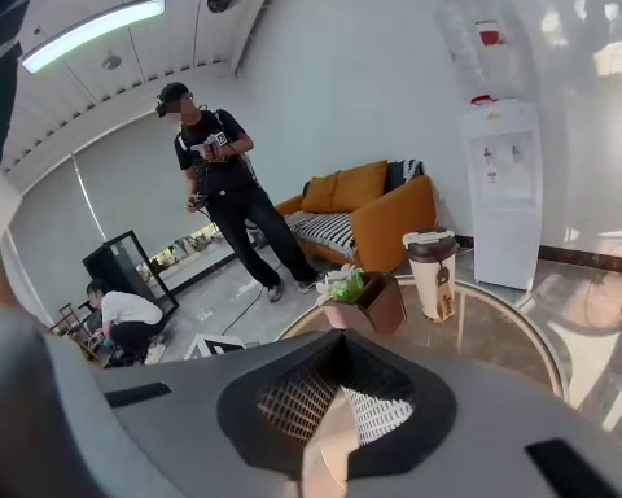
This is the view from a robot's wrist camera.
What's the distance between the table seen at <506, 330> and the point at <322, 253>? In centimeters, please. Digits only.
117.2
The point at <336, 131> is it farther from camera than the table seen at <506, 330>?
yes
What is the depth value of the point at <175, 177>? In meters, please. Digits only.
2.506
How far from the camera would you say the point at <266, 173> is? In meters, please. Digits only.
3.199
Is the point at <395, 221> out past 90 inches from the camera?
no
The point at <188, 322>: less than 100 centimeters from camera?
no
